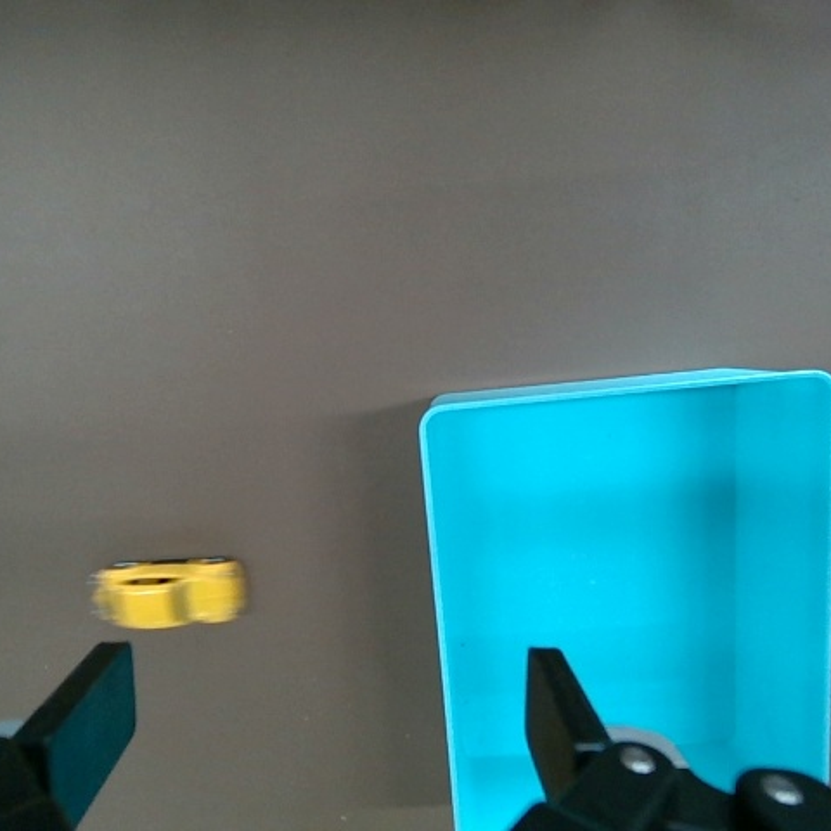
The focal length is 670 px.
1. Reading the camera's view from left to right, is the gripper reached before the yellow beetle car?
no
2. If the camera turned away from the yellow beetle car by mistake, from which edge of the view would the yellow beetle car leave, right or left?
left
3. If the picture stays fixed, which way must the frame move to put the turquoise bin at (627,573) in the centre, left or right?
right
